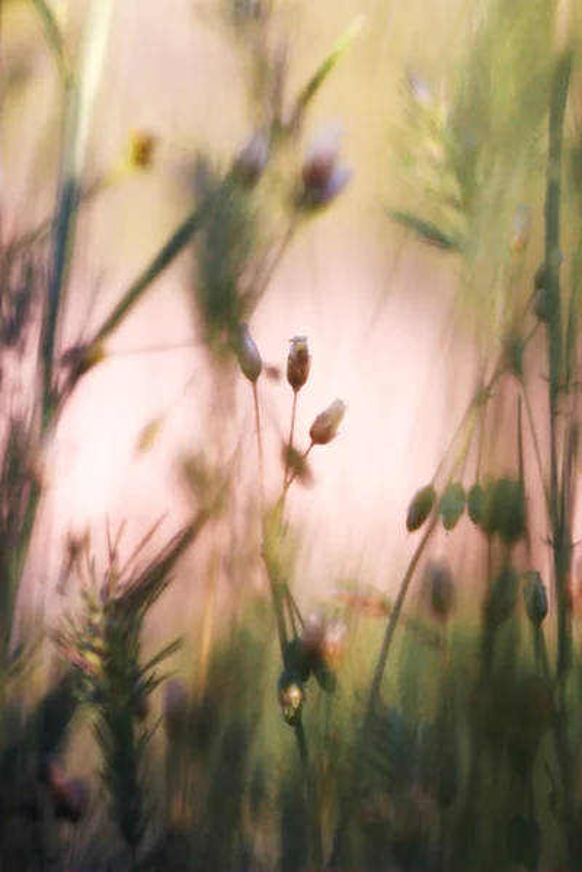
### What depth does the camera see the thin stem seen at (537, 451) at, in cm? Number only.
17.5

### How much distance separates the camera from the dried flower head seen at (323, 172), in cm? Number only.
18.1

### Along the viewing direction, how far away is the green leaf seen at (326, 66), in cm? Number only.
18.1

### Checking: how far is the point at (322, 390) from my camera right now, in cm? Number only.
18.4

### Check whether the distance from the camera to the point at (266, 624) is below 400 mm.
yes

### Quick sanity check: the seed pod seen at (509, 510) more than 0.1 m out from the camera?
yes

